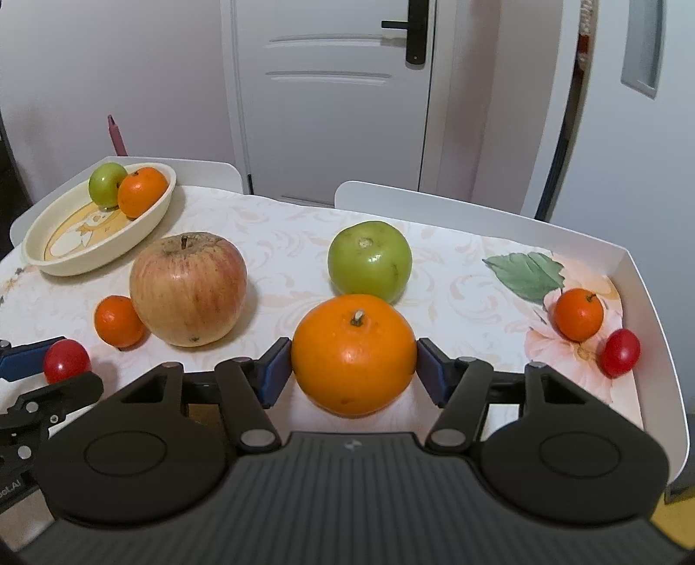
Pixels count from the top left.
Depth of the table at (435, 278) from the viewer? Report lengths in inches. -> 9.2 inches.
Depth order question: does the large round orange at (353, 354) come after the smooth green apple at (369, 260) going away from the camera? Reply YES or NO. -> NO
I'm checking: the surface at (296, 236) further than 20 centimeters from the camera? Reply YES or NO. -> YES
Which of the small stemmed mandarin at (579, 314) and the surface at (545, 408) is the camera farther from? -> The small stemmed mandarin at (579, 314), it's more distant.
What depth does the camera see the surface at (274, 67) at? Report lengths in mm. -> The camera is 1027 millimeters from the surface at (274, 67).
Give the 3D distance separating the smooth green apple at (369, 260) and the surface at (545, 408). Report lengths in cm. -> Just about 13.6 centimeters.
